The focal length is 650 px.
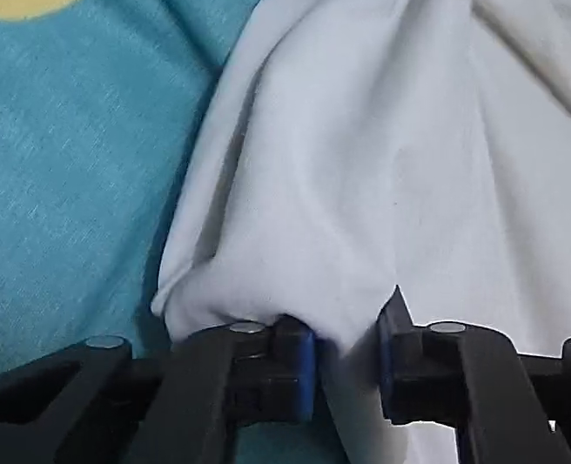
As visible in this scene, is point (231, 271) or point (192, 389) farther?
point (231, 271)

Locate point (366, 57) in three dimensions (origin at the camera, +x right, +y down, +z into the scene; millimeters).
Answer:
(23, -51, 184)

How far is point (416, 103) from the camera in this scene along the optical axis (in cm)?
17.5

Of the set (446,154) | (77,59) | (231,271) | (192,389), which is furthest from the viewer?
(446,154)

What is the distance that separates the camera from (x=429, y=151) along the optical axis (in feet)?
0.581

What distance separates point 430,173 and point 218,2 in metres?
0.079

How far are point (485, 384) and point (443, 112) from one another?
0.113 m

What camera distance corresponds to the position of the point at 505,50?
244 millimetres

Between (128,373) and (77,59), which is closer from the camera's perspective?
(128,373)

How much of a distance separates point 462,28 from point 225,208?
9.9 cm

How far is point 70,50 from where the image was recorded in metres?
0.158

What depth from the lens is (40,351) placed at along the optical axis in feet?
0.448

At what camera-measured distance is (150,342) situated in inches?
6.07

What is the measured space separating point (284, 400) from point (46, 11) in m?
0.115

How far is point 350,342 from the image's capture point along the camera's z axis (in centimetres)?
13.8

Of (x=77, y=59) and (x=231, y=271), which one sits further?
(x=77, y=59)

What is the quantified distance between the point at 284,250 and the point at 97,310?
0.154 ft

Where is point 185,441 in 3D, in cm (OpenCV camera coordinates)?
(-1.2, 2.5, 7.5)

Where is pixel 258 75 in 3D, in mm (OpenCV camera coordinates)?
(-8, -44, 180)

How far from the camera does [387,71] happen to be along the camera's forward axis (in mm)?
181

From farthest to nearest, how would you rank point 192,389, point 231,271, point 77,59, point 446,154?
point 446,154 > point 77,59 > point 231,271 > point 192,389

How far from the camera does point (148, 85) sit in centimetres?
17.1

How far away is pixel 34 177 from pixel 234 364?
0.242ft
